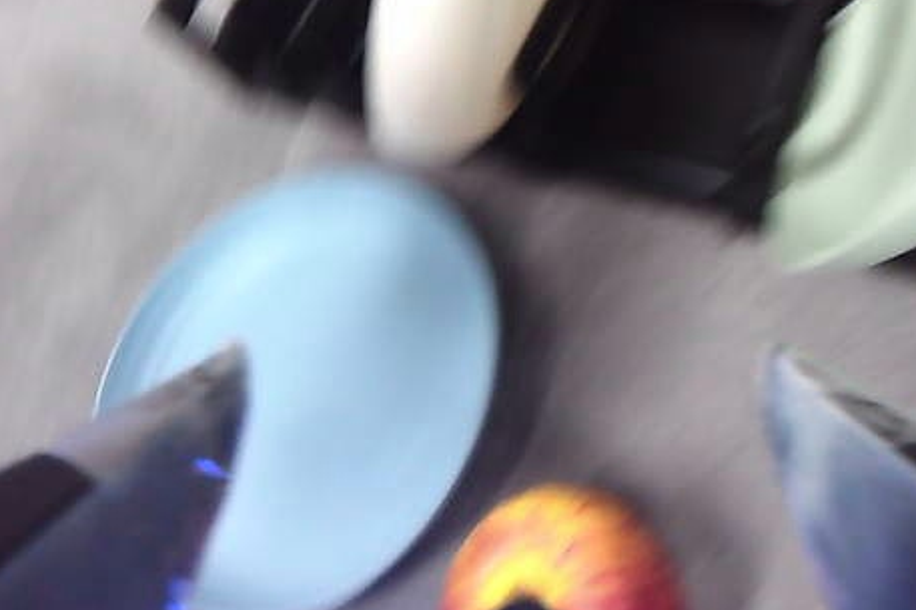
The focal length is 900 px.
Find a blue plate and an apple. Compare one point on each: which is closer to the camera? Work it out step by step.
Blue plate: pixel (323, 368), depth ≈ 40.5 cm
Apple: pixel (564, 582), depth ≈ 26.3 cm
Comparison: 26.3 < 40.5
Closer: apple
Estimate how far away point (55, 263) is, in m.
0.52
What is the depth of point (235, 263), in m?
0.45
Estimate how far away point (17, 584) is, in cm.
7.9
